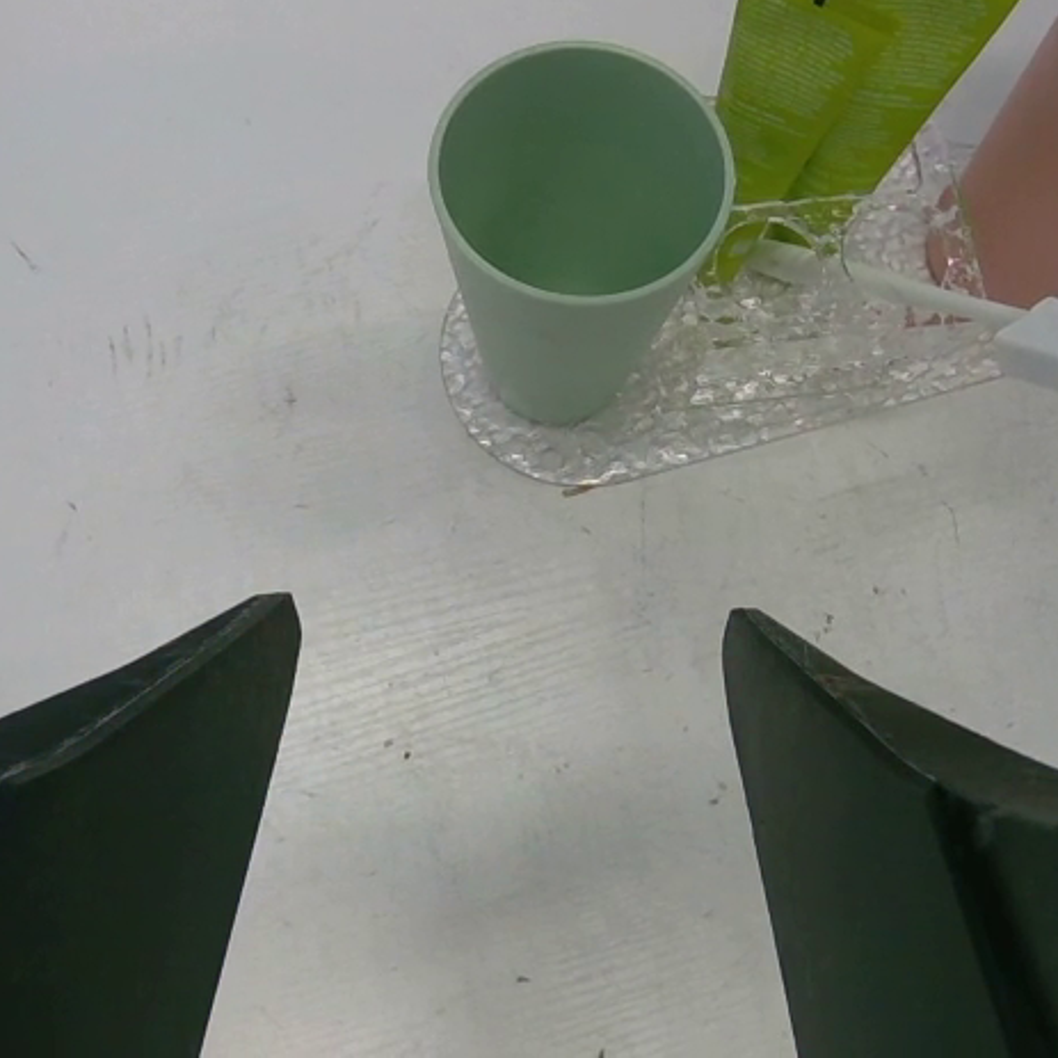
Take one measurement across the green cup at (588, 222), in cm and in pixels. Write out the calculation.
Actual span ≈ 8.4 cm
Endpoints: (452, 266), (731, 178)
Apparent span = √((731 − 452)² + (266 − 178)²) = 293 px
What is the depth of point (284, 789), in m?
0.336
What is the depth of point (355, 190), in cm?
39.7
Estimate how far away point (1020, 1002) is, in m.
0.061
